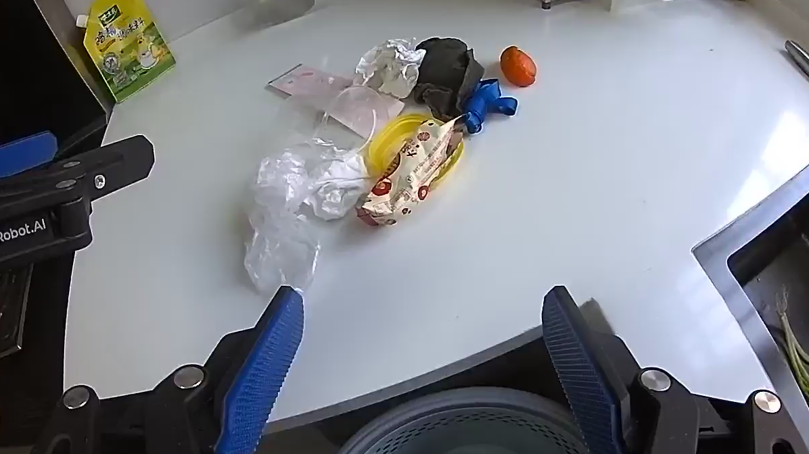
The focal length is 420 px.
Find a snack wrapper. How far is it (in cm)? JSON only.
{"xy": [414, 168], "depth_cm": 31.8}
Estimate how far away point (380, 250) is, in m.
0.324
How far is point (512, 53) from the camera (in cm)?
41.1
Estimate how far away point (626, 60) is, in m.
0.427
